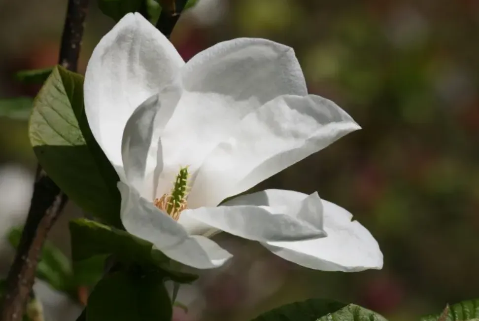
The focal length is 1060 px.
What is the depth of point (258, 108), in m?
0.454
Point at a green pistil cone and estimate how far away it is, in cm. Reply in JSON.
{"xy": [178, 190], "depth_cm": 46.1}
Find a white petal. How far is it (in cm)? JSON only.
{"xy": [269, 145], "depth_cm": 45.0}
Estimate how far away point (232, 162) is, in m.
0.459
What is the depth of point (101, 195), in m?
0.429
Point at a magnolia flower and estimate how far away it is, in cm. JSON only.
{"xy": [217, 149], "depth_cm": 46.7}
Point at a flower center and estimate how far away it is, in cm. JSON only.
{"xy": [175, 196], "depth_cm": 46.5}
